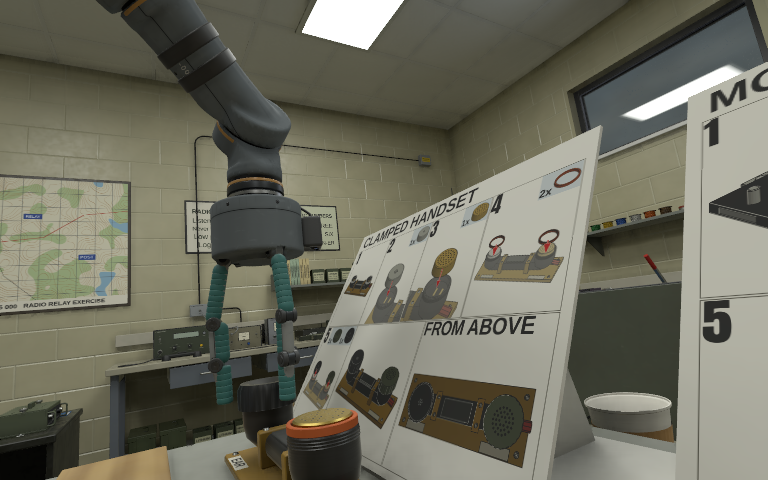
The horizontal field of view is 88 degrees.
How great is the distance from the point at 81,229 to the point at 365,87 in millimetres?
2567

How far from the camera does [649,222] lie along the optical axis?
2.736 m

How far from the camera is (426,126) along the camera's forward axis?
15.348 ft

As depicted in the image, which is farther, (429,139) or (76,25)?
(429,139)

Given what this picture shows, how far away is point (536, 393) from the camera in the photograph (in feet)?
0.805

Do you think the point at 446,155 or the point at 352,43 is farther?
the point at 446,155

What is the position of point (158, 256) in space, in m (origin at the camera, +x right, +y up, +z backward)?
(-1.715, -0.125, -3.024)

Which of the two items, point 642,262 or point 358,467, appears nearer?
point 358,467

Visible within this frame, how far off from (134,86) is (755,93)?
12.703 ft

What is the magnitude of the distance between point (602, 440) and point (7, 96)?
3901 mm

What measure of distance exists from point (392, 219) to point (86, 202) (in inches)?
101.59

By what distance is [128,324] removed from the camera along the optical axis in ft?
9.319

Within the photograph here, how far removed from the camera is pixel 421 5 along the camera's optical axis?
2.810m

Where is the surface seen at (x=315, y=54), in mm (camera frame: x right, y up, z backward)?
(-551, 1493, -3199)

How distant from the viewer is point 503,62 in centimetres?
359.9

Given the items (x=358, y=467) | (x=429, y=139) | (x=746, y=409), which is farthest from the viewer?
(x=429, y=139)

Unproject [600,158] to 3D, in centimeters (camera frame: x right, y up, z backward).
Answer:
(172.2, 64.8, -316.3)

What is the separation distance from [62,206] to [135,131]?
0.768 m

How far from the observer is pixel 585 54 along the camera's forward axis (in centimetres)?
330.3

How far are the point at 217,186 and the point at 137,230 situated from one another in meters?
0.690

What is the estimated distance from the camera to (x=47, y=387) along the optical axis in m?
2.557

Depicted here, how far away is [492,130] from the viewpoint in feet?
13.816

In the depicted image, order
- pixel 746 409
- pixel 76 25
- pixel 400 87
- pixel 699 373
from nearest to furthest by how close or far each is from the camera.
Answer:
pixel 746 409 → pixel 699 373 → pixel 76 25 → pixel 400 87
